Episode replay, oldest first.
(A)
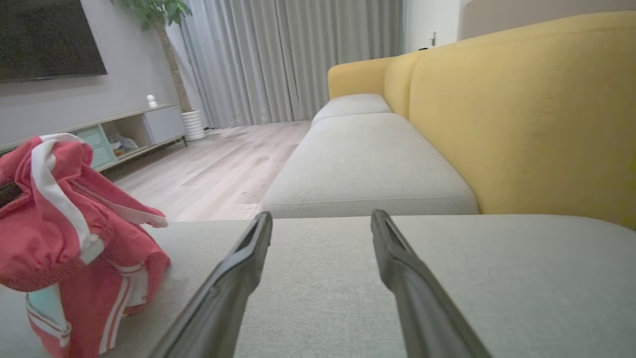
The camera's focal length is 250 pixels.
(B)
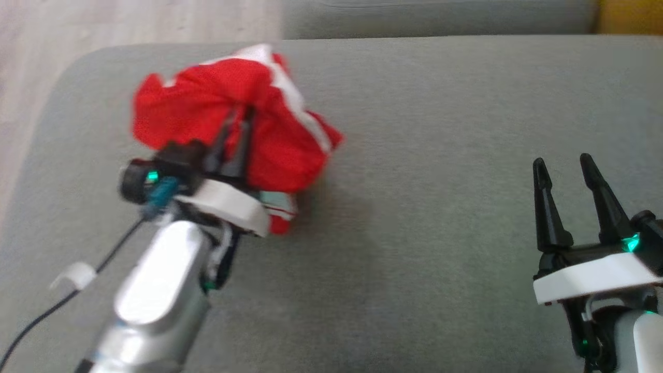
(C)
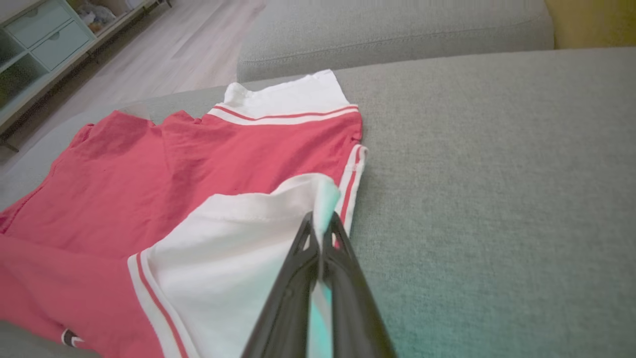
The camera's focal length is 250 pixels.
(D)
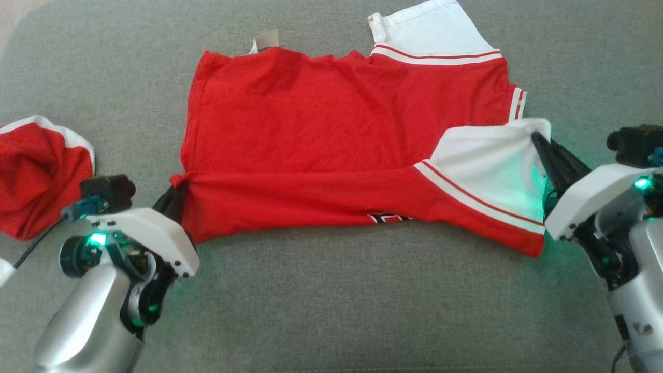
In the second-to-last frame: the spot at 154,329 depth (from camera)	0.14 meters
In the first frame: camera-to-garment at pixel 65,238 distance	0.20 meters
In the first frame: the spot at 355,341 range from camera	0.24 meters
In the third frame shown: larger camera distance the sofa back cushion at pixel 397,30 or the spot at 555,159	the sofa back cushion at pixel 397,30
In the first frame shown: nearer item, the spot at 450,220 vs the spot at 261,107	the spot at 450,220
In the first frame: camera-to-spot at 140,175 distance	2.18 meters
